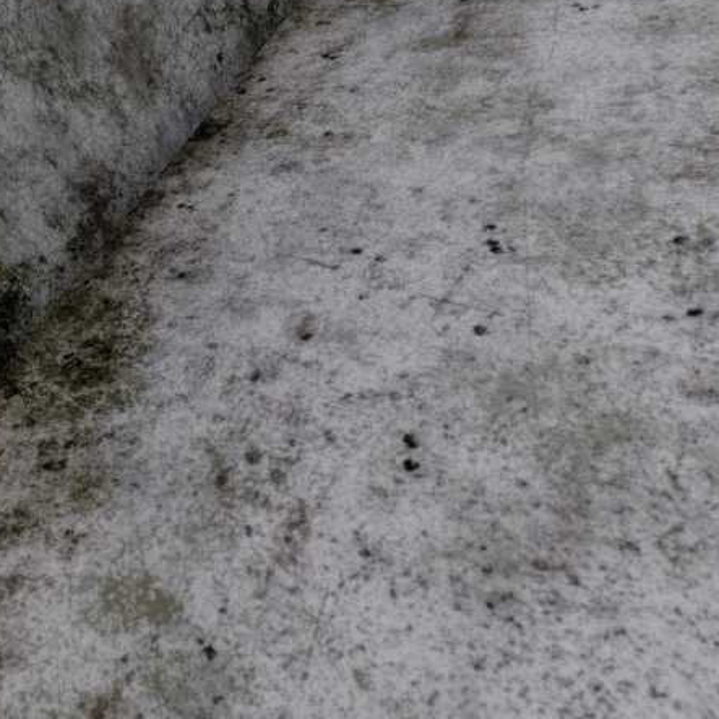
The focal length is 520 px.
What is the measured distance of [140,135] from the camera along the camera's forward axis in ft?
4.25

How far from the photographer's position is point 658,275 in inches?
34.2

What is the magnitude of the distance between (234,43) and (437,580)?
157cm

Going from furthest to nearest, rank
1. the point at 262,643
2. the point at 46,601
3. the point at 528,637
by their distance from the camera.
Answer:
the point at 46,601 → the point at 262,643 → the point at 528,637

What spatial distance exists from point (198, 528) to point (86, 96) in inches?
38.4

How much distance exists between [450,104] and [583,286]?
632mm

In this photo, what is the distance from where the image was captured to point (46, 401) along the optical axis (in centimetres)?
95

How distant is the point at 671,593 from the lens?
0.58 m

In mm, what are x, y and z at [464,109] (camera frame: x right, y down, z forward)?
(228, -547, 1261)

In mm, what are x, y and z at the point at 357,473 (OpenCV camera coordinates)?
(-4, 168, 741)

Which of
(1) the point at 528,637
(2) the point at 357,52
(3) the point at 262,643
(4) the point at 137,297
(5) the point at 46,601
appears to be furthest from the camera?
(2) the point at 357,52

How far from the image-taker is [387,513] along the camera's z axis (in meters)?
0.70

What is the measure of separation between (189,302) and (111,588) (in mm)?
564

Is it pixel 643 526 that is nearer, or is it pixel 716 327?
pixel 643 526

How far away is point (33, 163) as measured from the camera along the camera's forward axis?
105 cm

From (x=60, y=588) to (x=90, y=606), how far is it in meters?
0.06

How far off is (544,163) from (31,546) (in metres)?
1.15

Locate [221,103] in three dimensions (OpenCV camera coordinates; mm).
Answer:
(-397, -712, 1536)

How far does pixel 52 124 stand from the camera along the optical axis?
3.54ft

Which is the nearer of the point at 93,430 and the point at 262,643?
the point at 262,643

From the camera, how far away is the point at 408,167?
1170mm

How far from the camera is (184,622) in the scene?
0.64m

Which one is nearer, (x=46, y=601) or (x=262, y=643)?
(x=262, y=643)
